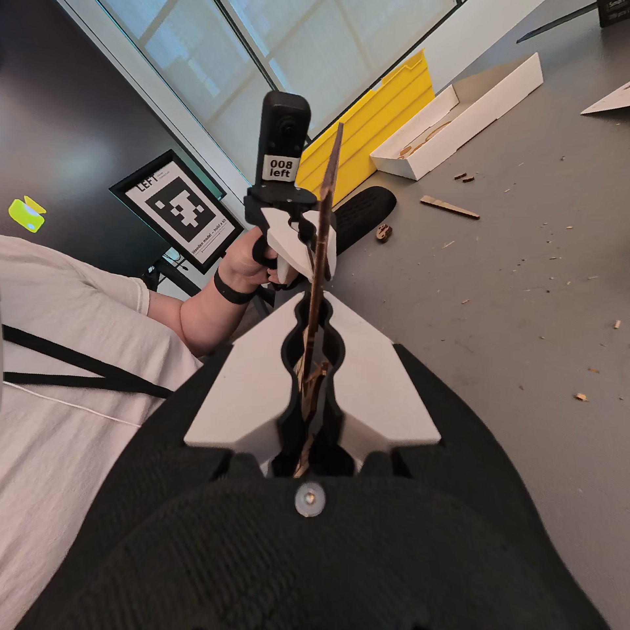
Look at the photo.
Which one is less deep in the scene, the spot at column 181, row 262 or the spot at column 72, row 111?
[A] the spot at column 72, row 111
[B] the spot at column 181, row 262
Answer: A
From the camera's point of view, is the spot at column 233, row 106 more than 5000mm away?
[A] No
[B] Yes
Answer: A
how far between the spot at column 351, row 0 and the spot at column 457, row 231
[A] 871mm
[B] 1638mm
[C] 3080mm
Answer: C
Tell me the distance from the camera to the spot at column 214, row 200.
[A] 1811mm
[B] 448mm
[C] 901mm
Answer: C
